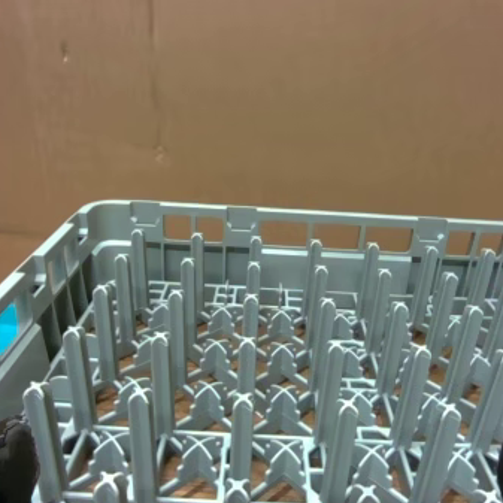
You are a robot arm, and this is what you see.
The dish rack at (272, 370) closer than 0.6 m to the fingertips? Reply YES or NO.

YES

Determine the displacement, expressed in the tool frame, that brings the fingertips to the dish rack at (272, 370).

right by 0.003 m, down by 0.159 m, forward by 0.238 m

